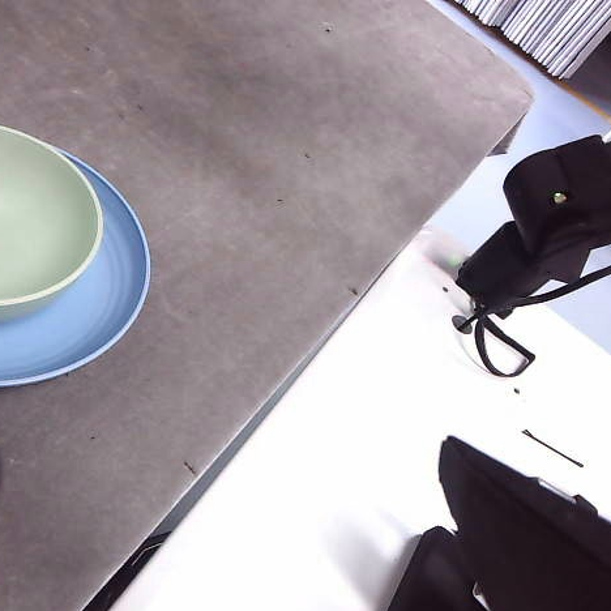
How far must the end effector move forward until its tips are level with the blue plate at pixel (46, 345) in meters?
It's 0.23 meters.
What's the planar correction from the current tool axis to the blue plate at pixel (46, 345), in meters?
Shift 0.11 meters to the left and 0.08 meters down.
